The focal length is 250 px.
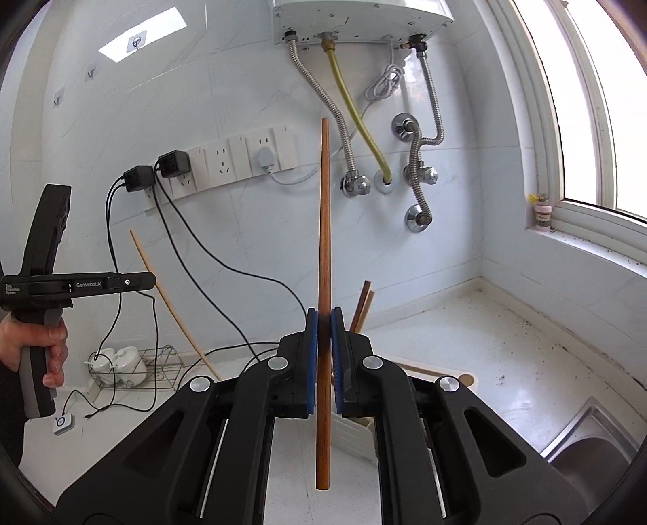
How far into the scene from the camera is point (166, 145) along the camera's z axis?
396mm

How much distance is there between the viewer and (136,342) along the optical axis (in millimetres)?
508

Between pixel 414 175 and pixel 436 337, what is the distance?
34.9 centimetres

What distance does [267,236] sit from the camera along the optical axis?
48.8 centimetres

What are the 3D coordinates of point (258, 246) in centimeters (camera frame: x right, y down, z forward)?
(-12.8, -1.9, 49.2)

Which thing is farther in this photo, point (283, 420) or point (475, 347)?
point (475, 347)

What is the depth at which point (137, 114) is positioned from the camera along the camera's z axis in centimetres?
35.9

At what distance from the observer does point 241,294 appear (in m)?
0.517

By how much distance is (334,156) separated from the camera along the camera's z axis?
45.9 cm

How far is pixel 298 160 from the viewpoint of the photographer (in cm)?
45.0

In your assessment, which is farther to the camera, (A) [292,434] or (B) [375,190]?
(B) [375,190]

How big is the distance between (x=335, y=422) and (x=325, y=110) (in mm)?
519

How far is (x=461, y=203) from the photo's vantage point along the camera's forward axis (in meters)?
0.535

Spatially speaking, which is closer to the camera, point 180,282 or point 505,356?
point 505,356

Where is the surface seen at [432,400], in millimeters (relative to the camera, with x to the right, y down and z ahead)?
(34, 45, 61)

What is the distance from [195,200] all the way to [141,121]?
0.763 ft

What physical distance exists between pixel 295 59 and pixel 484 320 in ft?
2.232

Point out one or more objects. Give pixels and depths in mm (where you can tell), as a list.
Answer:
- holder (352,428): 239 mm
- pale chopstick (162,291)
- bench (506,372): 332 mm
- dark brown chopstick (324,226): 152 mm
